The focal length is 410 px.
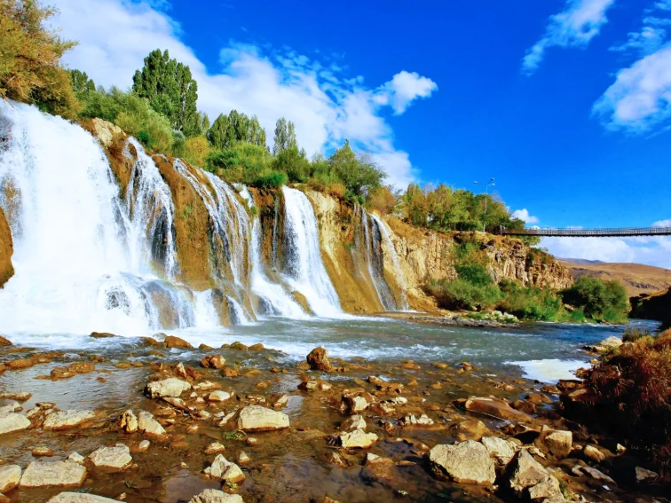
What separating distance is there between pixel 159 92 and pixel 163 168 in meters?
29.4

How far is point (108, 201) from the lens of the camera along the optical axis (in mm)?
16769

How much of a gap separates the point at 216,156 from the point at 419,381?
28496mm

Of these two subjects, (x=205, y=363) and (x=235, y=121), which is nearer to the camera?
(x=205, y=363)

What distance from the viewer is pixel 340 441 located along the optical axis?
16.7 ft

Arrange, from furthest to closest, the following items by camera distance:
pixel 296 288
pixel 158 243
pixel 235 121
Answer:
pixel 235 121, pixel 296 288, pixel 158 243

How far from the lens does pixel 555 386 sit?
887cm

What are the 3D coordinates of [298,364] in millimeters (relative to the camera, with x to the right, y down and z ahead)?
(-834, 2558, 9345)

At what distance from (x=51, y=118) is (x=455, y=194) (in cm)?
4195

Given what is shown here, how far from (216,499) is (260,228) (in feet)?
68.4

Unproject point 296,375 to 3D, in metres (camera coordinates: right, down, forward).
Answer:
(-0.78, 2.51, 8.31)

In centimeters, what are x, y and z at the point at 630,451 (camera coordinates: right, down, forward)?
(397, 270, 549)

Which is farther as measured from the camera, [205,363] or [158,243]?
[158,243]

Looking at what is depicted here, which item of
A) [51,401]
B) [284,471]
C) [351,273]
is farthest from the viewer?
[351,273]

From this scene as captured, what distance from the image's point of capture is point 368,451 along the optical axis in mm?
4994

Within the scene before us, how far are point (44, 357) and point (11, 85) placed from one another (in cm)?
1157

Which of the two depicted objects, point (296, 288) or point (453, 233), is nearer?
point (296, 288)

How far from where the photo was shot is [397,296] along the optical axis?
29.3 metres

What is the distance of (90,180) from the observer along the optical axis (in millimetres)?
16619

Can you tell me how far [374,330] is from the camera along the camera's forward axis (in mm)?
16878

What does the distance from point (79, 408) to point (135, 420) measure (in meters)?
1.25

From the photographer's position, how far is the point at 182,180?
18.7 meters

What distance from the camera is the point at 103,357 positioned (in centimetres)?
878
